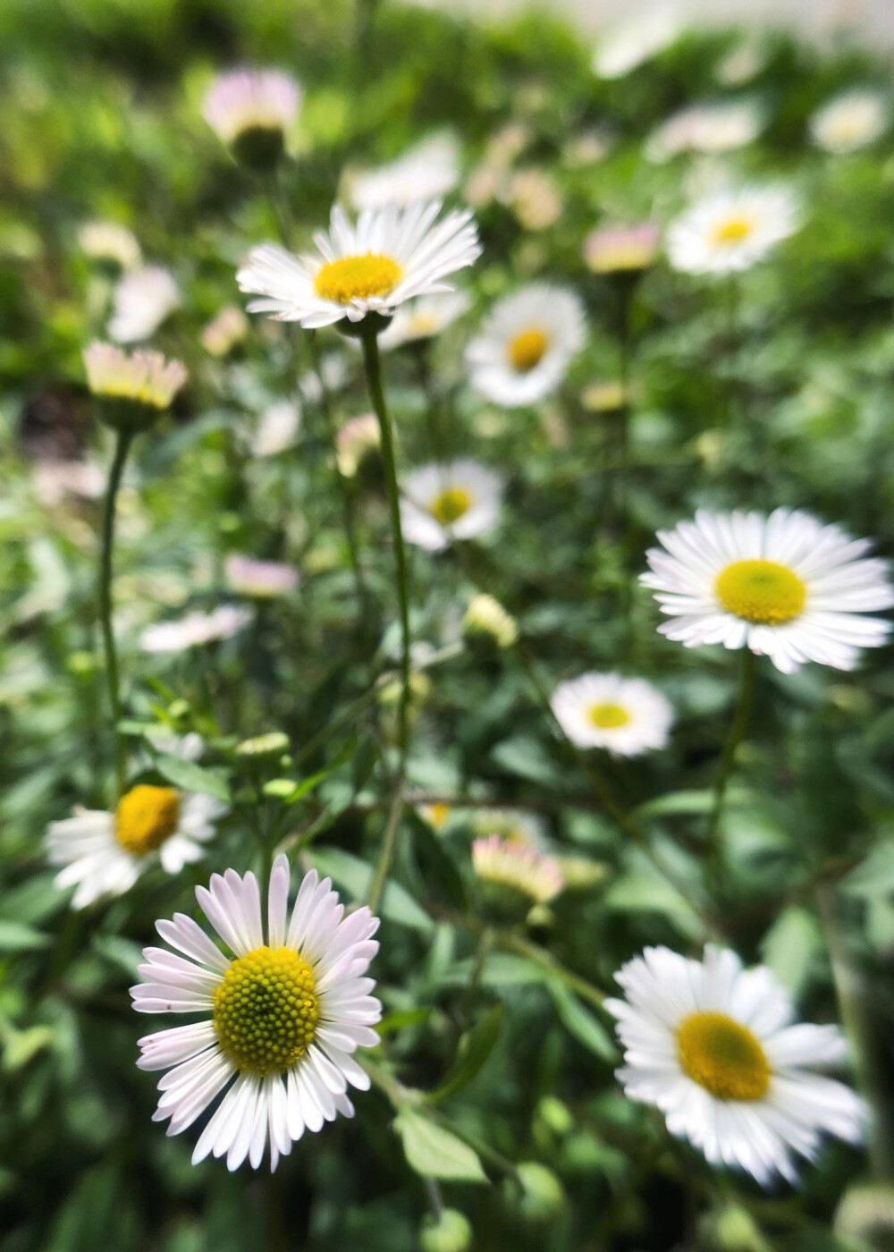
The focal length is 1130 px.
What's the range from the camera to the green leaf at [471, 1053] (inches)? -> 3 inches.
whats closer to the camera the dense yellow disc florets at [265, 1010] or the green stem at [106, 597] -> The dense yellow disc florets.
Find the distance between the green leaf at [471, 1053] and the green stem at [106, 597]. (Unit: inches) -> 2 inches.
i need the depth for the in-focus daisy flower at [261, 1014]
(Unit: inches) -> 3 inches.
